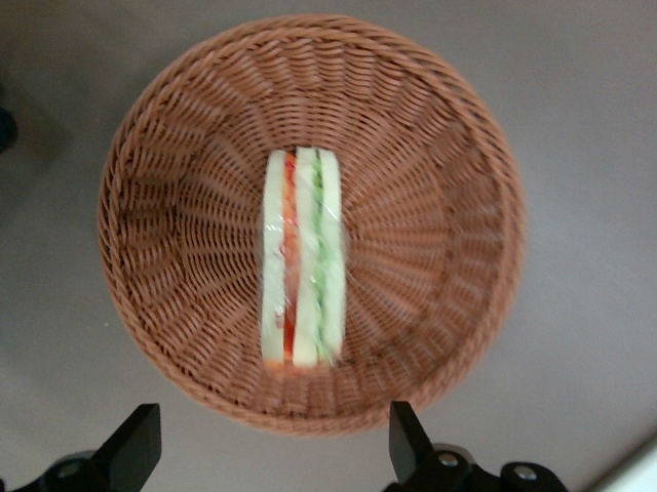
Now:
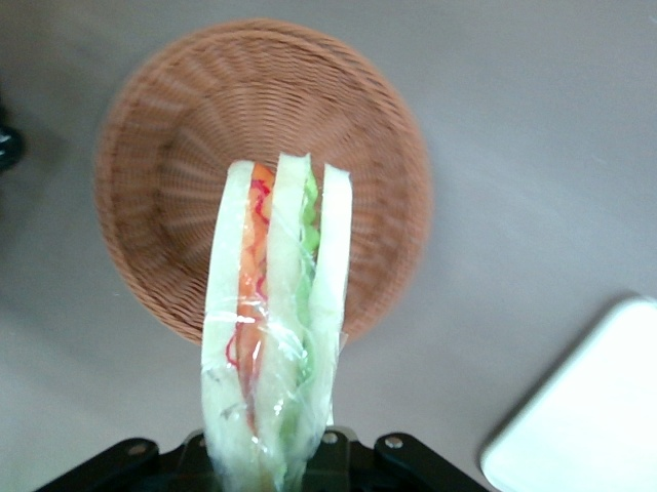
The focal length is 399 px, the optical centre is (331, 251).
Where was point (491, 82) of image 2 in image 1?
[598, 129]
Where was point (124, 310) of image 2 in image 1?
[113, 344]
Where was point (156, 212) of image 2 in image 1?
[170, 235]
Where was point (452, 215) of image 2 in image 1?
[527, 279]
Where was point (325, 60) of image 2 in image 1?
[416, 79]
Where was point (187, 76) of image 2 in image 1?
[235, 75]
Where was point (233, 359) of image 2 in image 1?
moved
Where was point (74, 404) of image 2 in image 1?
[34, 449]
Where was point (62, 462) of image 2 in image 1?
out of view
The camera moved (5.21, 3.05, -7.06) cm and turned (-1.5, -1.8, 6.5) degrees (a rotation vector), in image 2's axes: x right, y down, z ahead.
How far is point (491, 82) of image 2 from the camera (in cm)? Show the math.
In image 1: (598, 129)
Lens distortion: small
Without the rotation = (598, 129) rotated by (1.5, 1.8, -6.5) degrees = (602, 84)
Shift in x = 602 − 491 = 111 px
Pixels from centre = 602 − 331 = 271 px
Depth = (focal length × move right − pixels from centre × move ahead) / shift = (399 × 5.21 − 271 × (-7.06)) / 111 = (2078.79 − (-1913.26)) / 111 = 3992.05 / 111 = 36.0 cm
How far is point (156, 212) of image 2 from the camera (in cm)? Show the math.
In image 1: (170, 235)
Lens distortion: small
Without the rotation = (170, 235) rotated by (1.5, 1.8, -6.5) degrees = (183, 242)
Shift in y = 242 − 212 = 30 px
Pixels from centre = 242 − 251 = -9 px
Depth = (focal length × move down − pixels from centre × move ahead) / shift = (399 × 3.05 − (-9) × (-7.06)) / 30 = (1216.95 − 63.54) / 30 = 1153.41 / 30 = 38.4 cm
